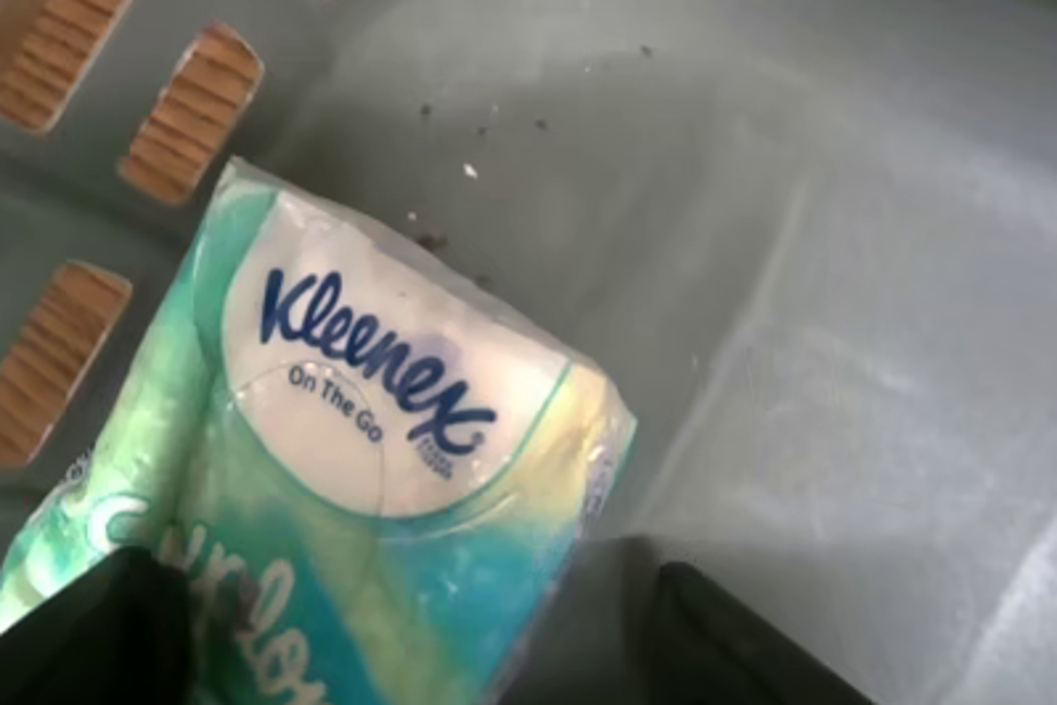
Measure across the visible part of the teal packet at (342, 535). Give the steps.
Actual size ≈ 4.4 cm
Edge pixels: (115, 411), (522, 634)
Size in the image = √((522 − 115)² + (634 − 411)²) = 464 px
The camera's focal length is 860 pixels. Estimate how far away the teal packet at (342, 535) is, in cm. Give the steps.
Distance = focal length × actual size ÷ size in the image = 860 × 4.4 ÷ 464 = 8.2 cm
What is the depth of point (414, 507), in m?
0.08
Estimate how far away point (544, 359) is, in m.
0.07
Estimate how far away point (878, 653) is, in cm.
9.2
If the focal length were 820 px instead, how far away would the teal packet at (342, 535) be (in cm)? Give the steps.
Distance = focal length × actual size ÷ size in the image = 820 × 4.4 ÷ 464 = 7.8 cm
